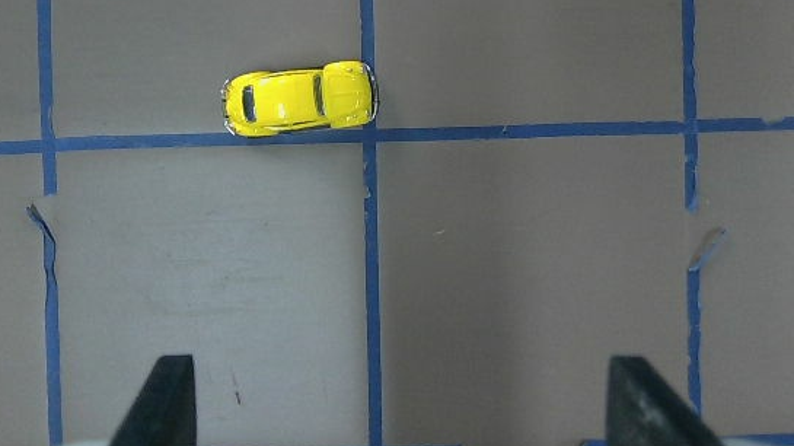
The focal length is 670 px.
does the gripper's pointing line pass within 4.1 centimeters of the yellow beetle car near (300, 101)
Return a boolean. False
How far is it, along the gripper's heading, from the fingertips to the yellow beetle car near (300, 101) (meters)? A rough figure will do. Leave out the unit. 0.31
